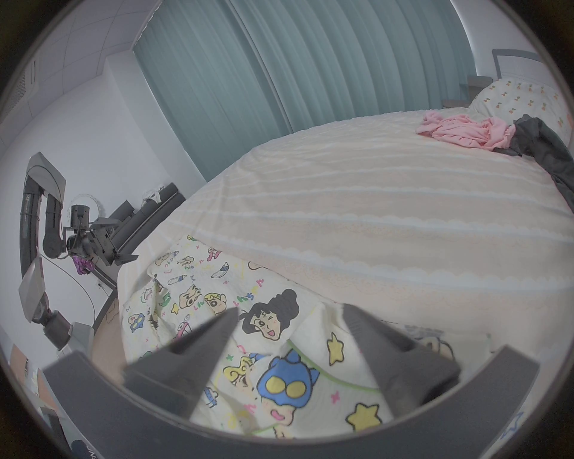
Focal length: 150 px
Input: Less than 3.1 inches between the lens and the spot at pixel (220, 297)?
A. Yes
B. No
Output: B
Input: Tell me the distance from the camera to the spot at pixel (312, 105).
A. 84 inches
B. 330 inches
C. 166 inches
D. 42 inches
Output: D
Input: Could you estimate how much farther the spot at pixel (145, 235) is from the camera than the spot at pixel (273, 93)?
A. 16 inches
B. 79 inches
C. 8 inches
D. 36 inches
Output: A
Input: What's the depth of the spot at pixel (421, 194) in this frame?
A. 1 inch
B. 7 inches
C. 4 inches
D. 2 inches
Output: B
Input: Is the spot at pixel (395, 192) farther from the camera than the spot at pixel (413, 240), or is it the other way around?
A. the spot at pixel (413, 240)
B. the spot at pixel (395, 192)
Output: B
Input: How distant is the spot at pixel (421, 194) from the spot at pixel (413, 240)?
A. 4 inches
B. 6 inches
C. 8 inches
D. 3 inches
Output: A
